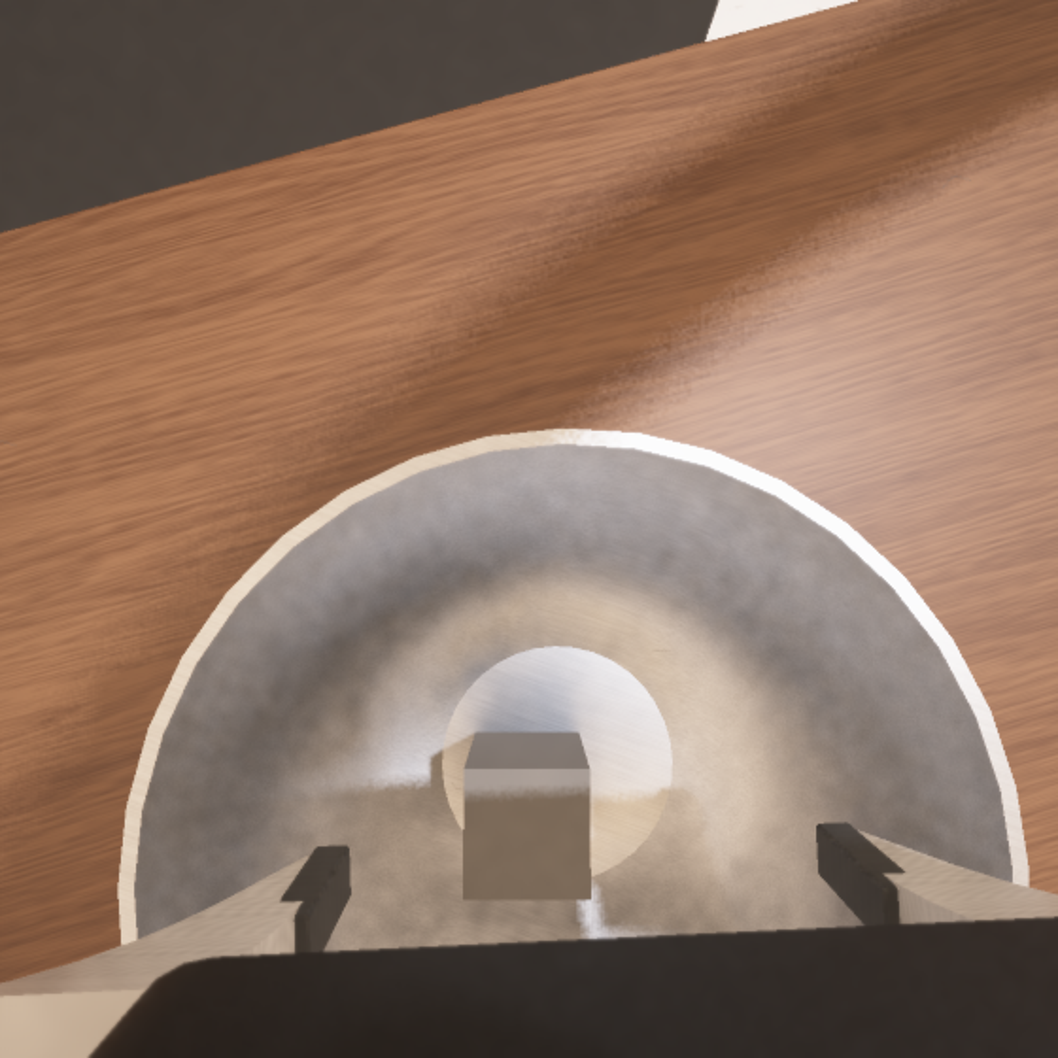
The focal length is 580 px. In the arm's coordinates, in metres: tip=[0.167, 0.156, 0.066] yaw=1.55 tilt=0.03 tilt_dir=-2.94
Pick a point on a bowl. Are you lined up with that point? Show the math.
Bowl: pixel (597, 631)
Spot straight below the gripper: (576, 817)
Offset right in the image ≈ 0.011 m
Offset up in the image ≈ 0.040 m
Image right, in the arm's axes = (cos(yaw), sin(yaw)) = (cos(1.55), sin(1.55)) = (0.021, 1.000)
Image up, in the arm's axes = (-sin(yaw), cos(yaw)) = (-1.000, 0.021)
Move = offset right × image right + offset up × image up = 0.011 × (0.021, 1.000) + 0.040 × (-1.000, 0.021) = (-0.040, 0.012) m
New position = tip + move = (0.167, 0.156) + (-0.040, 0.012) = (0.127, 0.168) m
Length of the move = √((-0.040)² + 0.012²) = 0.042 m
Lined up (within 0.02 m)? 0.042 ≥ 0.02, so no
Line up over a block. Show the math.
Block: pixel (526, 817)
Spot straight below the gripper: (576, 817)
Offset right in the image ≈ -0.012 m
Offset up in the image ≈ 0.001 m
Image right, in the arm's axes = (cos(yaw), sin(yaw)) = (cos(1.55), sin(1.55)) = (0.021, 1.000)
Image up, in the arm's axes = (-sin(yaw), cos(yaw)) = (-1.000, 0.021)
Move = offset right × image right + offset up × image up = -0.012 × (0.021, 1.000) + 0.001 × (-1.000, 0.021) = (-0.001, -0.012) m
New position = tip + move = (0.167, 0.156) + (-0.001, -0.012) = (0.166, 0.144) m
Length of the move = √((-0.001)² + (-0.012)²) = 0.012 m
Lined up before the move (within 0.02 m)? 0.012 < 0.02, so yes
